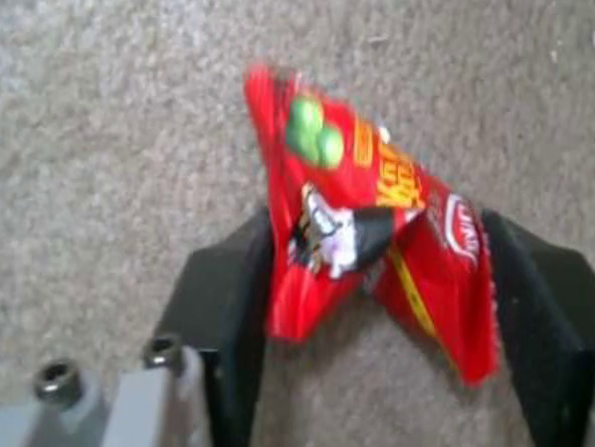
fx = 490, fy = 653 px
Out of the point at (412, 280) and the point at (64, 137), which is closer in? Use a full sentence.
Between the point at (412, 280) and the point at (64, 137), the one that comes first in depth is the point at (412, 280).
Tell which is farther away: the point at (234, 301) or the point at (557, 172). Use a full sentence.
Between the point at (234, 301) and the point at (557, 172), the more distant from the lens is the point at (557, 172).
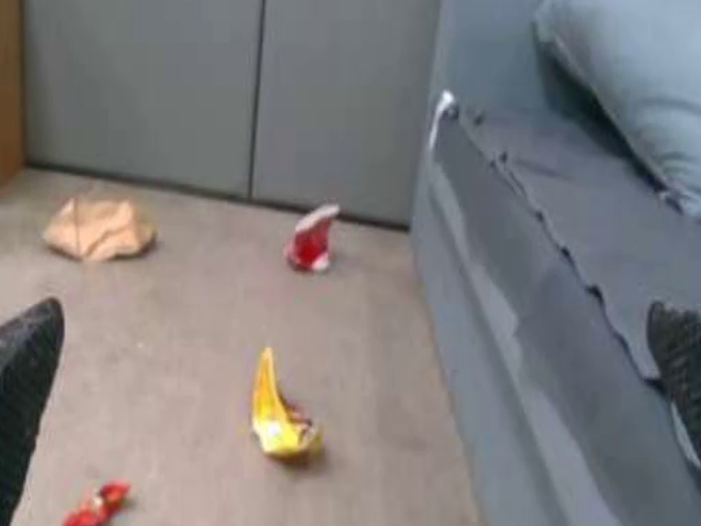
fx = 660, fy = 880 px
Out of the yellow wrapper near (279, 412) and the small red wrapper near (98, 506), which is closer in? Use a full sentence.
Between the yellow wrapper near (279, 412) and the small red wrapper near (98, 506), the one that comes first in depth is the small red wrapper.
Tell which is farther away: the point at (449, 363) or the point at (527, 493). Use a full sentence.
Between the point at (449, 363) and the point at (527, 493), the more distant from the lens is the point at (449, 363).
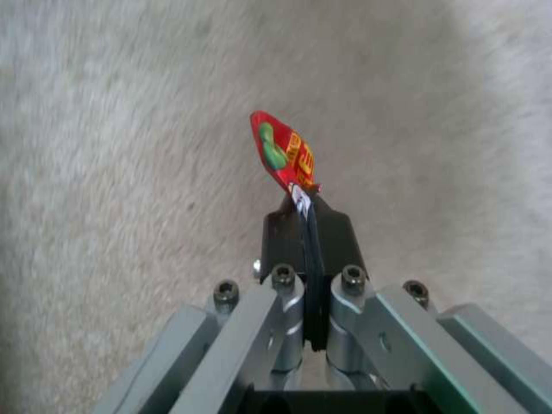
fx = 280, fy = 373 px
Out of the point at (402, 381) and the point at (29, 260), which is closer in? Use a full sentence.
Between the point at (402, 381) and the point at (29, 260), the one that comes first in depth is the point at (402, 381).
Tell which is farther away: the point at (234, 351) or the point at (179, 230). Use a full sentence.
Between the point at (234, 351) and the point at (179, 230), the more distant from the lens is the point at (179, 230).
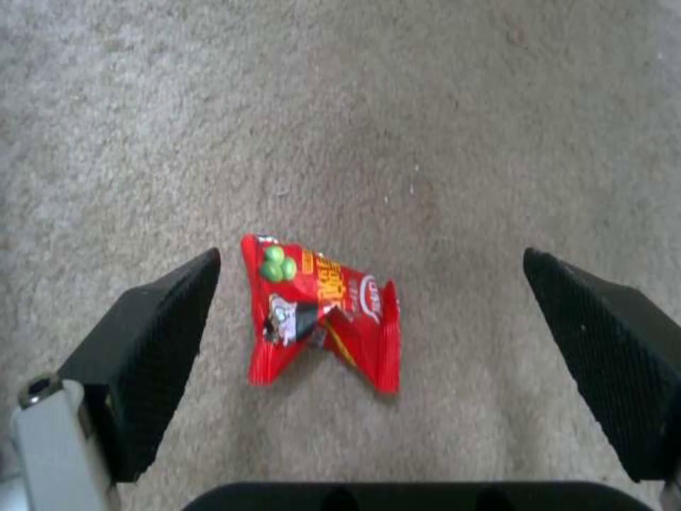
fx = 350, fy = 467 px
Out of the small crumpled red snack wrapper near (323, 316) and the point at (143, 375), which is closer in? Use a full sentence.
Between the small crumpled red snack wrapper near (323, 316) and the point at (143, 375), the one that comes first in depth is the point at (143, 375).
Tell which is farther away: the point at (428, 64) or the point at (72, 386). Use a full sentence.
Between the point at (428, 64) and the point at (72, 386), the more distant from the lens is the point at (428, 64).
